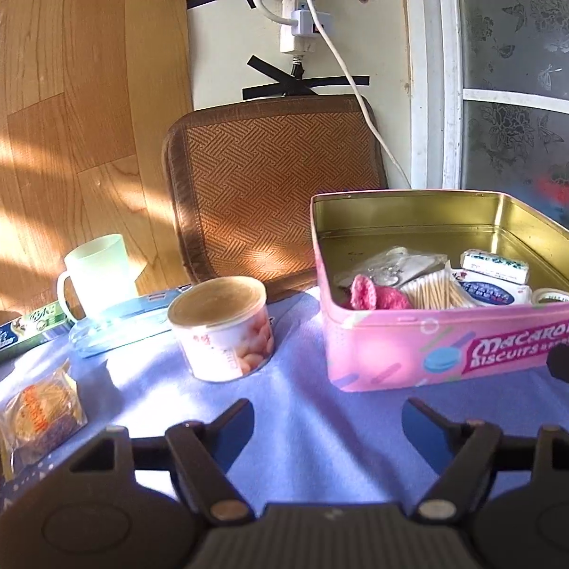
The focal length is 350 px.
Query: How much is the width of the food can at (221, 328)?
Result: 75mm
Query: How far is the food can at (221, 328) to the toothpaste box at (43, 324)?
Result: 312mm
Query: So how far away from us is the toothpaste box at (43, 324) in this picture?
Result: 345mm
